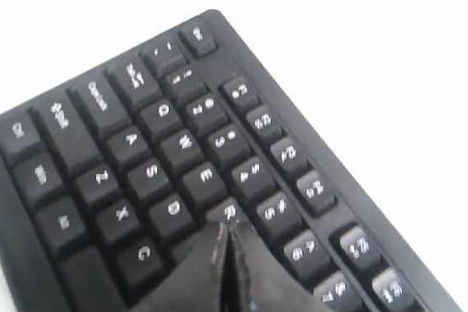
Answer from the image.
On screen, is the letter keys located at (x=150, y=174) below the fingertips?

no

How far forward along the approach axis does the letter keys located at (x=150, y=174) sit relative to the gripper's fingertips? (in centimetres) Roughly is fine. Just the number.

6

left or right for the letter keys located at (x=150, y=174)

left

